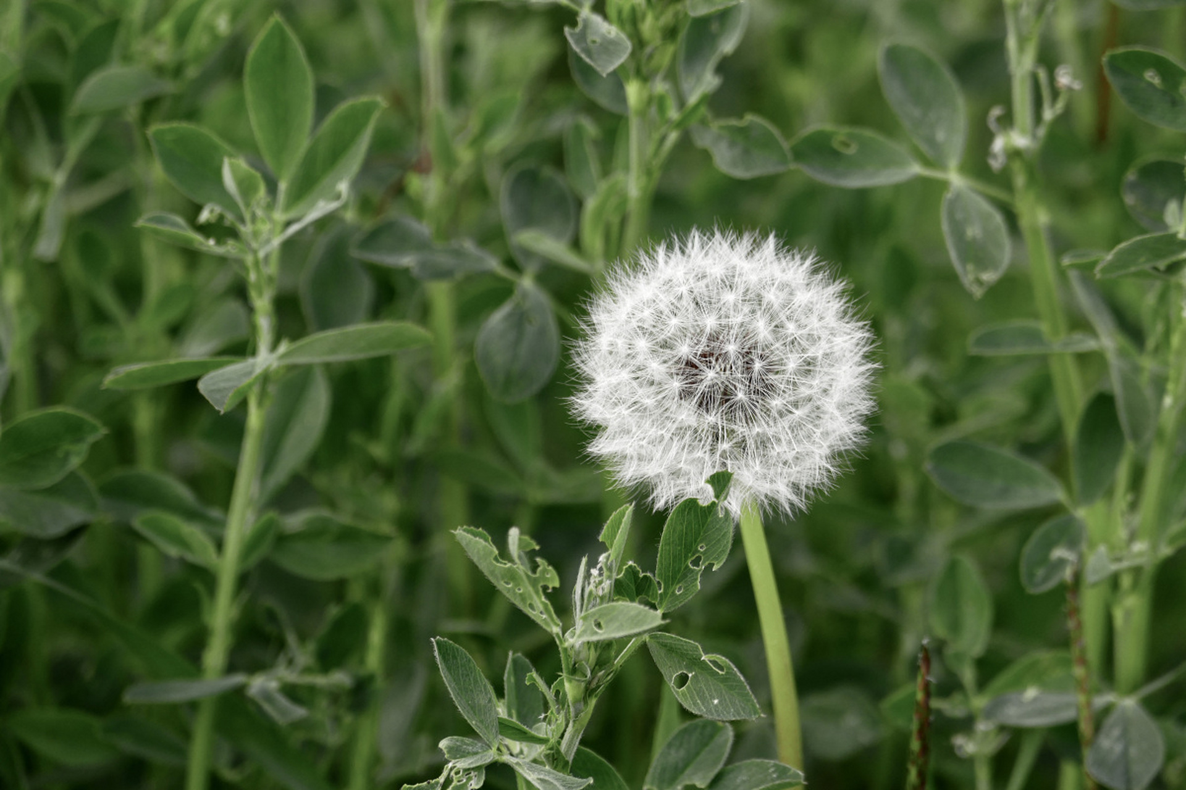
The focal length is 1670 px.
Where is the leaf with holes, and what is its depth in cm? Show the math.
Position in the image: (690, 550)
Endpoints: (662, 610), (713, 502)
Apparent size = sqrt((713 - 662)^2 + (610 - 502)^2) = 119 px
True size ≈ 1.7 cm
Depth = focal length * true size / apparent size = 1670 * 1.7 / 119 = 23.9 cm
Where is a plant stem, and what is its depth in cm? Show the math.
Position in the image: (772, 637)
Endpoints: (748, 502), (799, 768)
Apparent size = sqrt((799 - 748)^2 + (768 - 502)^2) = 271 px
True size ≈ 4.1 cm
Depth = focal length * true size / apparent size = 1670 * 4.1 / 271 = 25.3 cm
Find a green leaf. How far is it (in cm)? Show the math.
Position in the image: (279, 96)
Endpoints: (274, 15), (283, 180)
Apparent size = sqrt((283 - 274)^2 + (180 - 15)^2) = 165 px
True size ≈ 2.8 cm
Depth = focal length * true size / apparent size = 1670 * 2.8 / 165 = 28.3 cm
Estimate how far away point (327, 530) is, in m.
0.301
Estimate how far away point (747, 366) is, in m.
0.260
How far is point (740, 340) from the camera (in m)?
0.260
